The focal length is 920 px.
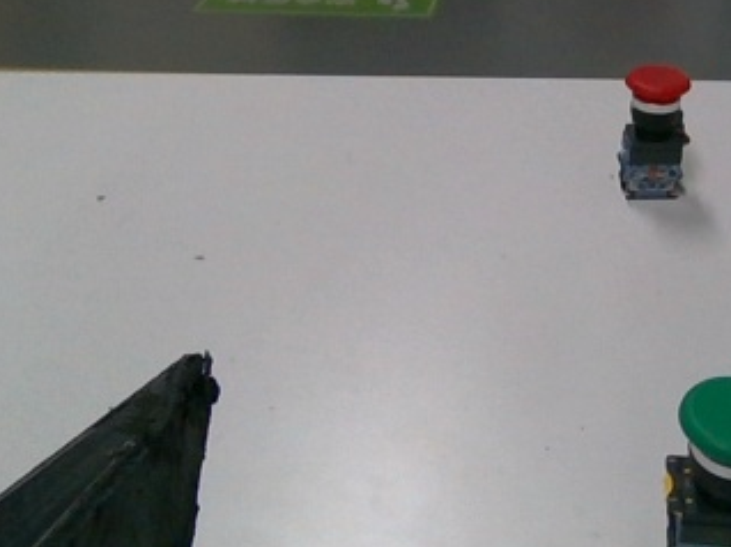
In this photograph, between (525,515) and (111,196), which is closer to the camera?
(525,515)

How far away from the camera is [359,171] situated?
589 mm

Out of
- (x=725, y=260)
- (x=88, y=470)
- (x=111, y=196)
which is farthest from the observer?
(x=111, y=196)

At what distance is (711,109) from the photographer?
24.42 inches

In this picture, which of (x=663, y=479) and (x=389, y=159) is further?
(x=389, y=159)

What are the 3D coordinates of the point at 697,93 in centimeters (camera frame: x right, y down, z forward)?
(24.5, -13.3, 64.1)

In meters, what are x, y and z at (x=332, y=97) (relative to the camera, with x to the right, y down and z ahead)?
(-0.024, -0.131, 0.680)

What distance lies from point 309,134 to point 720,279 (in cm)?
29.9

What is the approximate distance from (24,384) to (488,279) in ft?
0.748

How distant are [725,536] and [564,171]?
0.998ft

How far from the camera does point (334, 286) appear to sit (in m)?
0.495

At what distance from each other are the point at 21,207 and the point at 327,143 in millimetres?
190

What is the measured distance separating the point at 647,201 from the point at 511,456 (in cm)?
21.7

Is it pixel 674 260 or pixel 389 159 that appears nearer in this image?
pixel 674 260

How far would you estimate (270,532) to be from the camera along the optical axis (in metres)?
0.371

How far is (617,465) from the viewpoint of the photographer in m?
0.377

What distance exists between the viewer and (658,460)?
377 millimetres

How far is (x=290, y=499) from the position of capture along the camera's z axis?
0.383 metres

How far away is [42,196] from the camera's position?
1.959 feet

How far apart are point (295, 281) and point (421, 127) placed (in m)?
0.184

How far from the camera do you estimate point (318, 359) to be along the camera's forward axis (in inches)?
17.69

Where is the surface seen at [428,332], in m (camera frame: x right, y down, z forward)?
(0.032, 0.028, 0.457)

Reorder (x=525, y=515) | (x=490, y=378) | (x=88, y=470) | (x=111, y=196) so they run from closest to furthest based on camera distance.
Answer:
(x=88, y=470) → (x=525, y=515) → (x=490, y=378) → (x=111, y=196)
